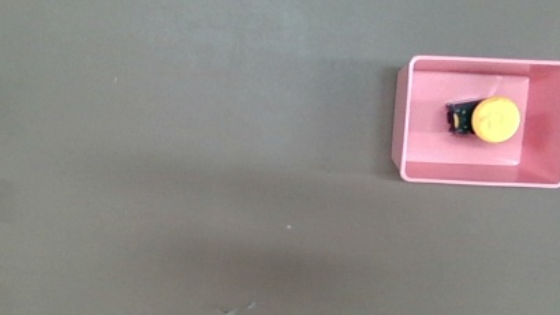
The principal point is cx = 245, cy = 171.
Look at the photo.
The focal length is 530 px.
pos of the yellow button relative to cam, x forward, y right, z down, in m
(0.439, 0.209, -0.047)

